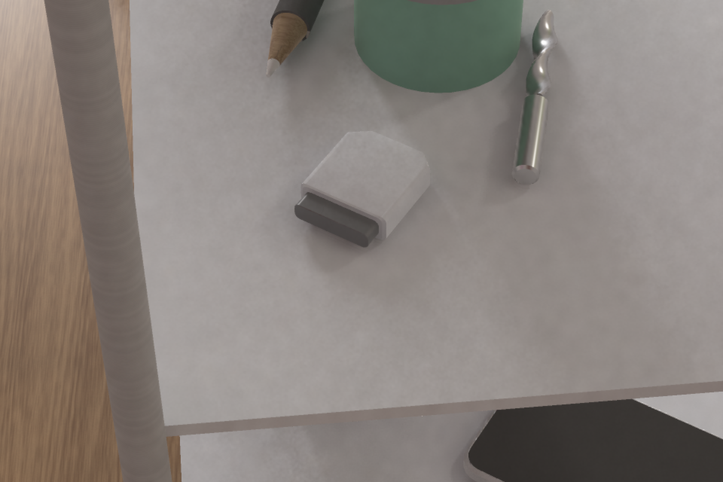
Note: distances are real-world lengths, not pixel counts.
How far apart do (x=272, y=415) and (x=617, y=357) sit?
10.8cm

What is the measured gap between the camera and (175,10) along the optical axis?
68.6 cm

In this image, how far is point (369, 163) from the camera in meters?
0.617

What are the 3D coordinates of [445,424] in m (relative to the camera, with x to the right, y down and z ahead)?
(0.039, 0.084, 0.860)

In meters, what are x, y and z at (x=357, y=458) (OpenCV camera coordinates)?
(-0.002, 0.098, 0.847)

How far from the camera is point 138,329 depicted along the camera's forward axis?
0.515m

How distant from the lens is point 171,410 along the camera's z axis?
1.841 feet

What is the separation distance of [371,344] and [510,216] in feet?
0.233

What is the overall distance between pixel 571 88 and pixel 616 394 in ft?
0.440

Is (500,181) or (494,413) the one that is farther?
(494,413)

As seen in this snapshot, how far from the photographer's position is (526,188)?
0.624m

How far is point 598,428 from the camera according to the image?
84.8 centimetres

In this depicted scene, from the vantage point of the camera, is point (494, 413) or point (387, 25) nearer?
point (387, 25)

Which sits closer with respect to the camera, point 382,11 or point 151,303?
point 151,303

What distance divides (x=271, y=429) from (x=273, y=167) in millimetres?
253

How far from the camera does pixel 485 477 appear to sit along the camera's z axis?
2.727ft

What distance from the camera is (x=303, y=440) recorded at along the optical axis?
85.4 cm
